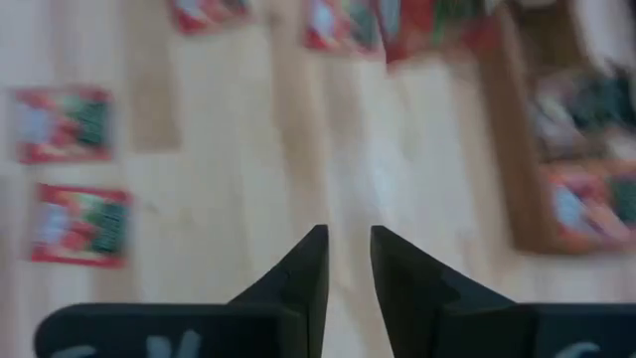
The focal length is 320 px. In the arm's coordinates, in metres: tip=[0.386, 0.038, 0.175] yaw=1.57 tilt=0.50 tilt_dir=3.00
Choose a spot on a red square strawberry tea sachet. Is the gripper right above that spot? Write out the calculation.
Red square strawberry tea sachet: at (80, 227)
Going straight down, the gripper lands at: (314, 229)
Error right in the image ≈ -0.200 m
Error up in the image ≈ 0.001 m
Image right, in the arm's axes = (cos(yaw), sin(yaw)) = (cos(1.57), sin(1.57)) = (0.001, 1.000)
Image up, in the arm's axes = (-sin(yaw), cos(yaw)) = (-1.000, 0.001)
Move = error right × image right + error up × image up = -0.200 × (0.001, 1.000) + 0.001 × (-1.000, 0.001) = (-0.001, -0.200) m
Goal = tip + move = (0.386, 0.038) + (-0.001, -0.200) = (0.385, -0.162) m
Length of the move = √((-0.001)² + (-0.200)²) = 0.200 m
Lined up (within 0.02 m)? 0.200 ≥ 0.02, so no
